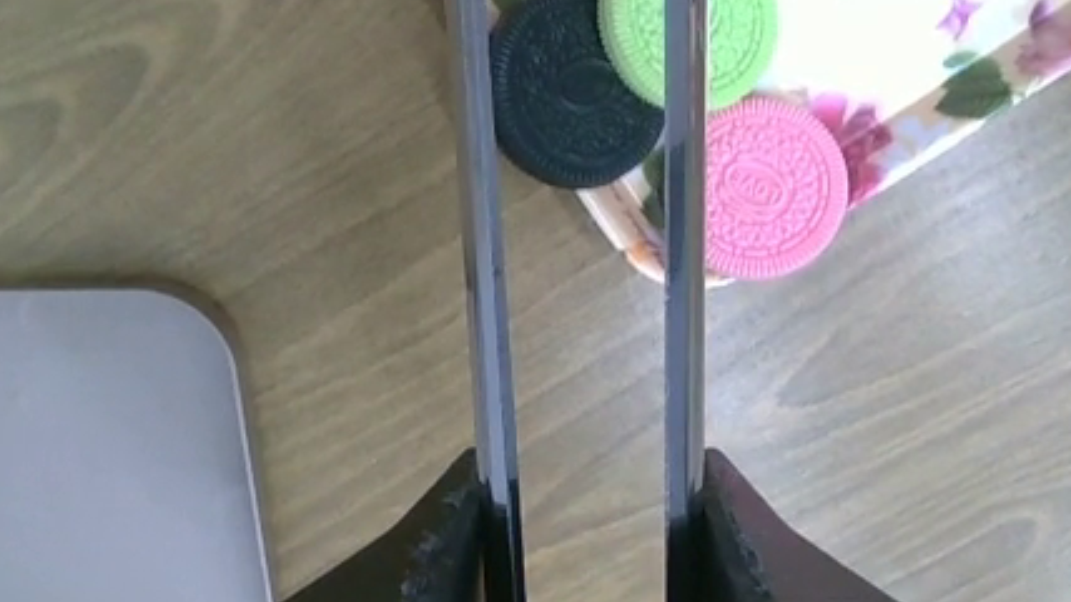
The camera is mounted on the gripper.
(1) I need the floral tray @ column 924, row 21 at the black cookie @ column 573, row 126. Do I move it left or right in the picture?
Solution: Left.
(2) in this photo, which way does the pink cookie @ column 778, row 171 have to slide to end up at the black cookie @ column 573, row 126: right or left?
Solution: Left.
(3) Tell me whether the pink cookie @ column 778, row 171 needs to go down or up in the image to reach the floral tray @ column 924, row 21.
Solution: Up.
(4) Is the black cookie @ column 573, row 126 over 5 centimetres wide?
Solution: Nope.
